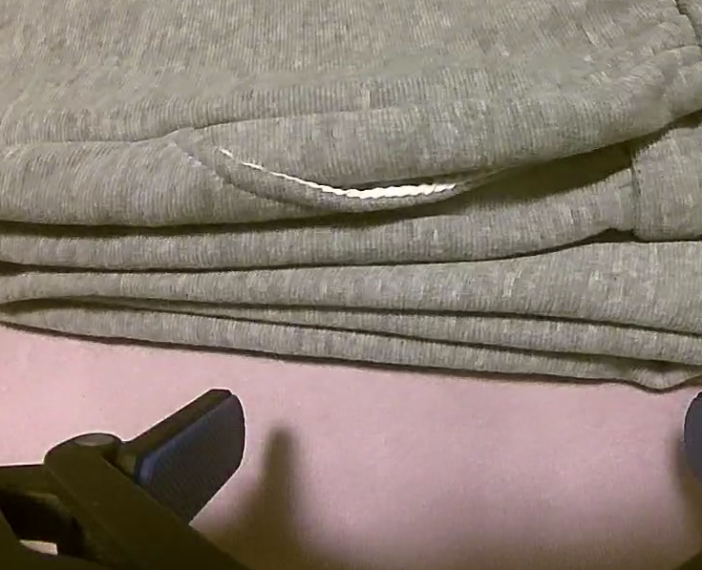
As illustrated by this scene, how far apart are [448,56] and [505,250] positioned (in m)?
0.062

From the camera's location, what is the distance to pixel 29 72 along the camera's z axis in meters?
0.193

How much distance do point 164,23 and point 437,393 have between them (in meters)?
0.140

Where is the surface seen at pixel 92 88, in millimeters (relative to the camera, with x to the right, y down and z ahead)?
(-74, -53, 182)

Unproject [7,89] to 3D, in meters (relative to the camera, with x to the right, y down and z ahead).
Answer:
(-0.104, -0.055, 0.185)

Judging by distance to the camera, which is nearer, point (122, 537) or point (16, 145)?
point (122, 537)

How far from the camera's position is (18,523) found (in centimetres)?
8.6

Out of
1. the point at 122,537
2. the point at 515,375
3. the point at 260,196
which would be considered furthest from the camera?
the point at 515,375

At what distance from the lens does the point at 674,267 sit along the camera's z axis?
158 millimetres

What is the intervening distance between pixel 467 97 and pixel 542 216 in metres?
0.034

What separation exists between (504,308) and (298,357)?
0.194 ft

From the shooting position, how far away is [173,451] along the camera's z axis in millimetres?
105

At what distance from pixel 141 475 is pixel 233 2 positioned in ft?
0.561

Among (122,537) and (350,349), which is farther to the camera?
(350,349)

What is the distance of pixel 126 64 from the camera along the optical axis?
197 mm

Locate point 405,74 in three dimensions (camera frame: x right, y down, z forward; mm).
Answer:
(13, -54, 175)

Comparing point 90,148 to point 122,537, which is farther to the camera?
point 90,148

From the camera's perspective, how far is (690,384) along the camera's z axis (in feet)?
0.576

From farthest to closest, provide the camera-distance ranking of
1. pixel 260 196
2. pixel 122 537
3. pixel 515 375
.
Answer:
pixel 515 375, pixel 260 196, pixel 122 537

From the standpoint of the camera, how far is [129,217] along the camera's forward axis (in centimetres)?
16.2

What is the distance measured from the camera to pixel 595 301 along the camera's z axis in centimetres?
15.8

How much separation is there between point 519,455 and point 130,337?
111mm

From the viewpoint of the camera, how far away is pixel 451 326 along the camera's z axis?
0.171 m
